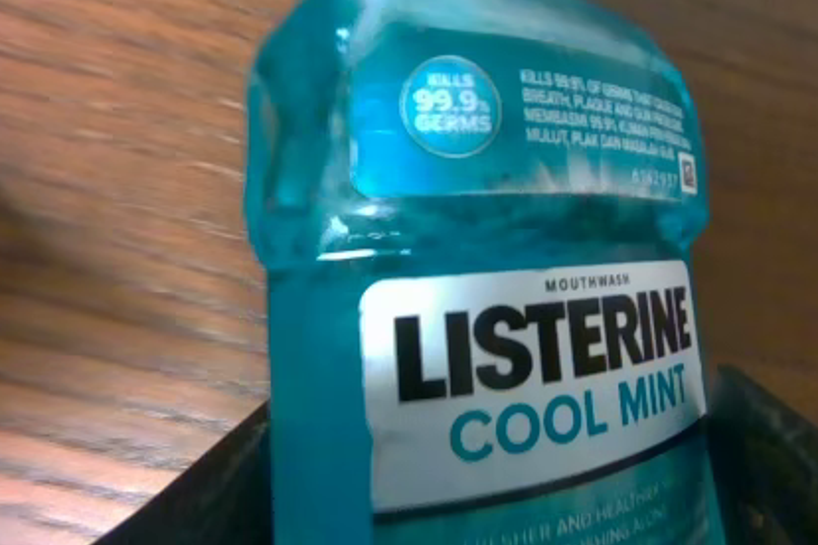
The camera's distance to the bottle seen at (477, 196) comes out to 6.7 centimeters.
Seen from the wrist camera, the bottle seen at (477, 196) sits off the gripper axis vertically, at 4.4 centimeters up.
